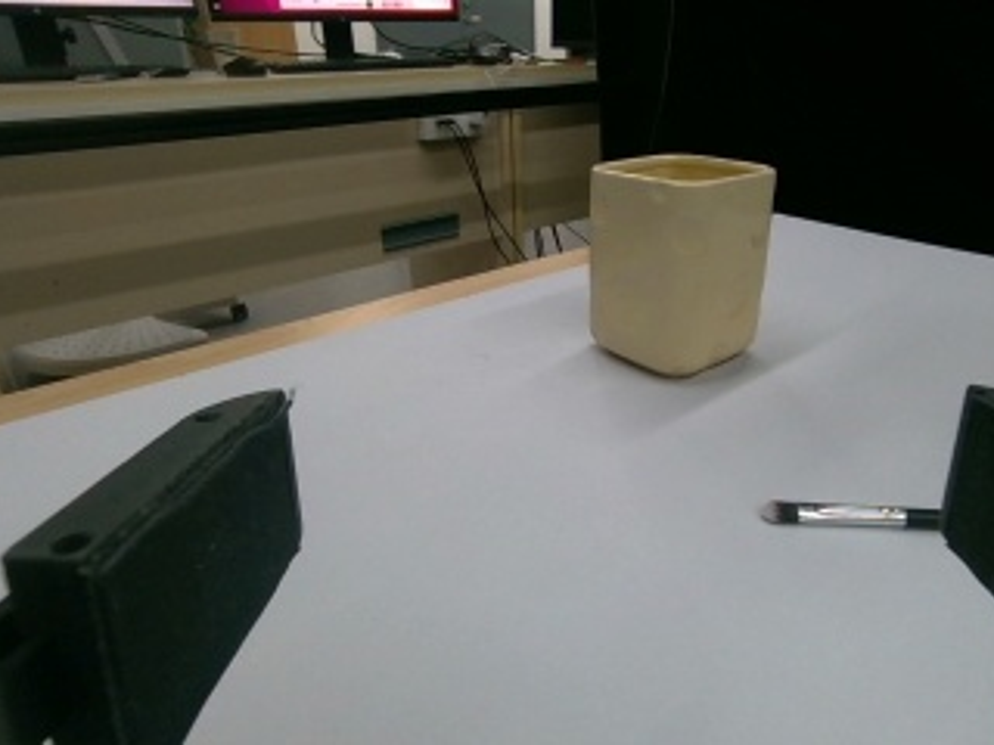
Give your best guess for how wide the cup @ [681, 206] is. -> 10 cm
